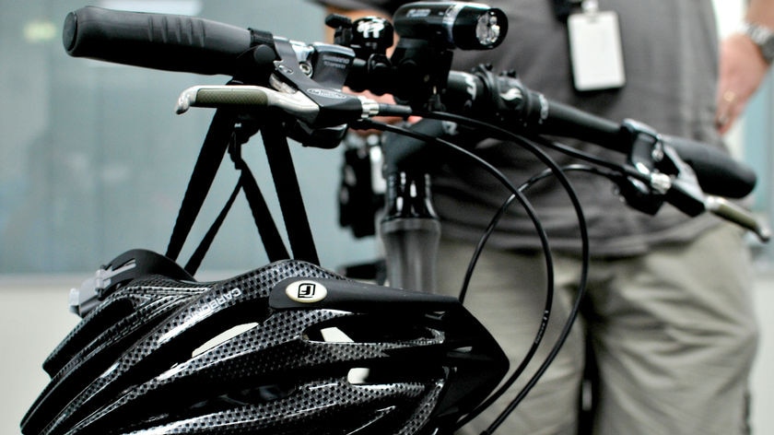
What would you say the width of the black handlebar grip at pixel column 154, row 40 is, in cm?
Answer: 3.7 cm
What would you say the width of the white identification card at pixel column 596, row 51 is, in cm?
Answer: 5.5 cm
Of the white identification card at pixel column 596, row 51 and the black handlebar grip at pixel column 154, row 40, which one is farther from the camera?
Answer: The white identification card
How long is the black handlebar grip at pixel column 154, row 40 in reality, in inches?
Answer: 5.0 in
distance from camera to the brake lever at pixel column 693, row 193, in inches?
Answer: 39.4 in
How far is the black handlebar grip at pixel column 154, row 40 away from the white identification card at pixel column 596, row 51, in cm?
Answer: 57.4 cm
